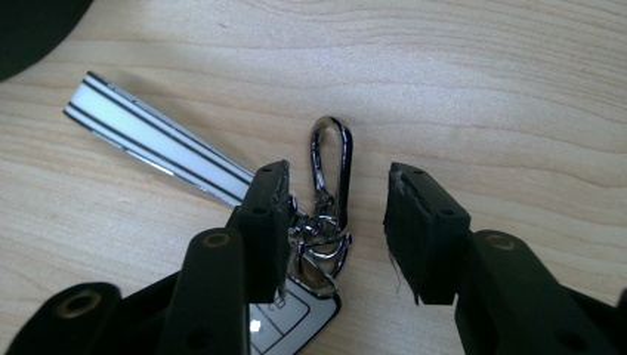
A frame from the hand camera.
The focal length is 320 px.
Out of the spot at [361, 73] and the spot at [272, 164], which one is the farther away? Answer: The spot at [361, 73]
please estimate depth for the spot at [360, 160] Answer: Approx. 0.131 metres
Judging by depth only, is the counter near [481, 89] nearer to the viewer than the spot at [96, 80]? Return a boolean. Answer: False
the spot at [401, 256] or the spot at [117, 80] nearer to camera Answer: The spot at [401, 256]
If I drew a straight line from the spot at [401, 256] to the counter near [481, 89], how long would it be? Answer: Approx. 0.084 metres
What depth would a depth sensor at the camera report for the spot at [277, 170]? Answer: Approx. 0.093 metres
